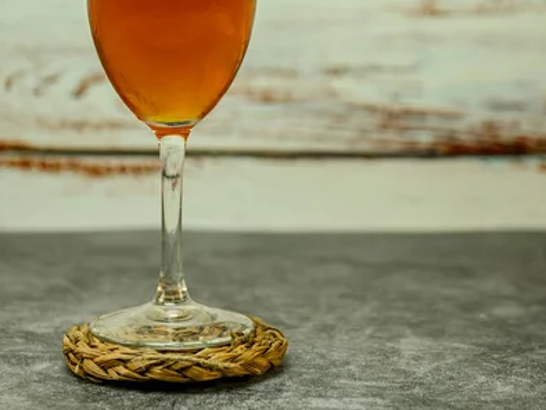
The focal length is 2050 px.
How long do you think the woven straw coaster @ (172, 362) is?
About 8.7 centimetres.
From end to end, how long is the glass stem @ (172, 222)?
About 7.1 centimetres.
Next: overall length of the glass foot @ (172, 326).
About 6.8 centimetres.
